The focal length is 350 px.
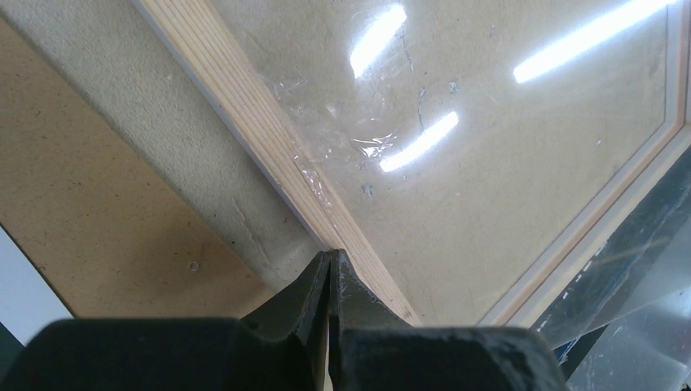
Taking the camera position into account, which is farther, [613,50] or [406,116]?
[613,50]

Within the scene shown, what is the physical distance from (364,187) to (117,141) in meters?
0.102

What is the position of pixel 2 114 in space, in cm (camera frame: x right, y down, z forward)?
(-9.8, -2.4, 9.8)

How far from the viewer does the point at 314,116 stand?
148mm

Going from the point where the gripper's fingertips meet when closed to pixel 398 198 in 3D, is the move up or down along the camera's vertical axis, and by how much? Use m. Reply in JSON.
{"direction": "up", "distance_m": 0.025}

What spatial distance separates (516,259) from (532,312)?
42mm

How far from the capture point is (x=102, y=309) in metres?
0.124

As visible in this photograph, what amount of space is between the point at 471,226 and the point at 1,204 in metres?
0.215

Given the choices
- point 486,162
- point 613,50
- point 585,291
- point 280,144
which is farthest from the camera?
point 585,291

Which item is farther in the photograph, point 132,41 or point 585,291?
point 585,291

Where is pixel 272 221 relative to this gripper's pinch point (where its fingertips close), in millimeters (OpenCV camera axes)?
(-26, -15, 5)

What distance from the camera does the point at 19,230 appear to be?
0.350 feet

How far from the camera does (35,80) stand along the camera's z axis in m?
0.100

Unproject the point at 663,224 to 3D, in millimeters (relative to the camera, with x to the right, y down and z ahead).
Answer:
(333, 27, 368)

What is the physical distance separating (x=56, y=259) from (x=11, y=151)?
3.6 cm

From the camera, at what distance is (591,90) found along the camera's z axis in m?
0.244

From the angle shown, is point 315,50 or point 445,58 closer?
point 315,50

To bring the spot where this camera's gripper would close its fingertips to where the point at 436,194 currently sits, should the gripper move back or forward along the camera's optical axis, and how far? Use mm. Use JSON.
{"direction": "forward", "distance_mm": 49}

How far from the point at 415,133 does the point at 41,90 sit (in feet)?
0.473

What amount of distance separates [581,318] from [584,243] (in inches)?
4.15

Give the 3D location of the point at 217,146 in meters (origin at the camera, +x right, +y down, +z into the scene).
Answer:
(-0.050, -0.020, 0.133)

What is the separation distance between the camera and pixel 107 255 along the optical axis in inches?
4.74

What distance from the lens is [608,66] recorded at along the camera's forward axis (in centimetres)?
24.6

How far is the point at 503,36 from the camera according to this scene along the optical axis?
0.188 meters

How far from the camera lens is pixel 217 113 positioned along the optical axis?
12.9 centimetres

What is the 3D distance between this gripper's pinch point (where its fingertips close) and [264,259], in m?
0.032

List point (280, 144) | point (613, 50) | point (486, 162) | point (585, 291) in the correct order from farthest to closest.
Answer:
point (585, 291) > point (613, 50) > point (486, 162) > point (280, 144)
